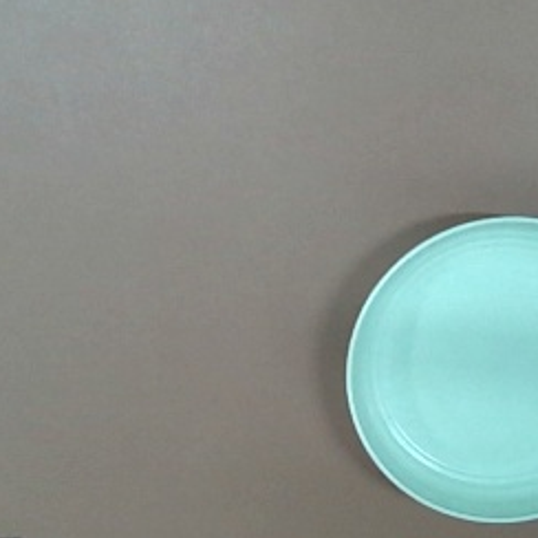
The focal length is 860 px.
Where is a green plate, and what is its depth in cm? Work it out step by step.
Pixel: (506, 362)
Opposite edges: (506, 217), (506, 521)
Span in the image = 521 - 217 = 304 px
Real span ~ 19.9 cm
Depth = focal length * real span / span in the image = 860 * 19.9 / 304 = 56.3 cm
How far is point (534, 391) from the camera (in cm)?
55.7
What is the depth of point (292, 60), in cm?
52.1
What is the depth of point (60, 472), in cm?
57.3
